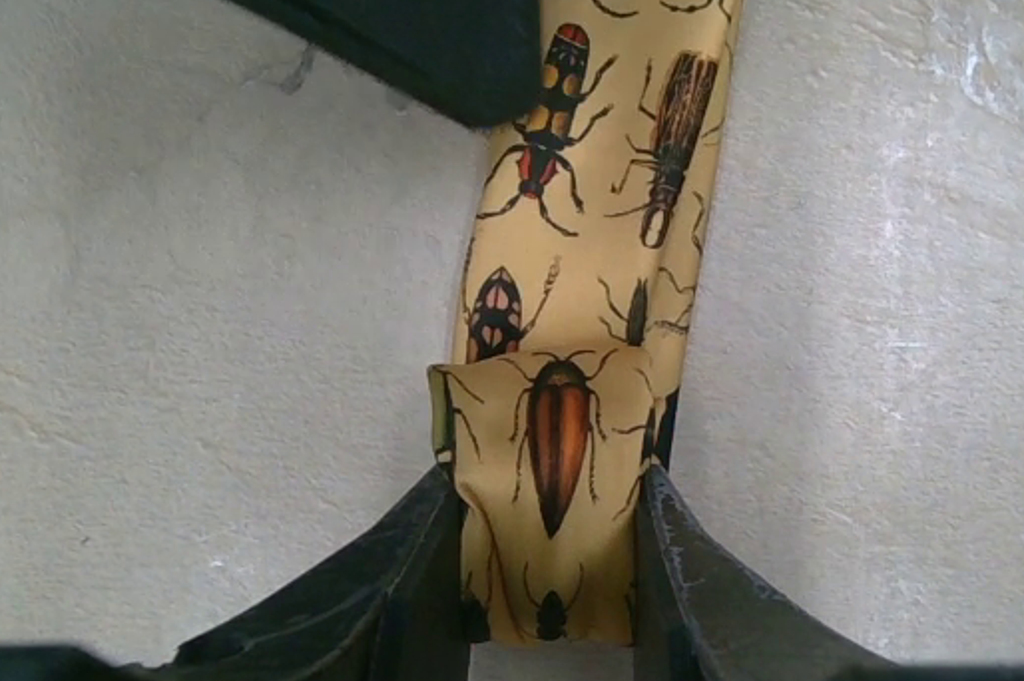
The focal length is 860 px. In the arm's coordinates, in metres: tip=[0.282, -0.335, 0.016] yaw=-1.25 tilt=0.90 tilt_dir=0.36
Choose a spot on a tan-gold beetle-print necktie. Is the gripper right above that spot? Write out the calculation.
Tan-gold beetle-print necktie: at (554, 387)
Going straight down, the gripper lands at: (556, 477)
Gap right in the picture ≈ 0.001 m
Gap up in the picture ≈ 0.015 m
Picture right, in the arm's axes = (cos(yaw), sin(yaw)) = (cos(-1.25), sin(-1.25)) = (0.315, -0.949)
Picture up, in the arm's axes = (-sin(yaw), cos(yaw)) = (0.949, 0.315)
Move = gap right × picture right + gap up × picture up = 0.001 × (0.315, -0.949) + 0.015 × (0.949, 0.315) = (0.015, 0.004) m
Goal = tip + move = (0.282, -0.335) + (0.015, 0.004) = (0.297, -0.331) m
Distance to move = √(0.015² + 0.004²) = 0.016 m
Lined up (within 0.02 m)? 0.016 < 0.02, so yes
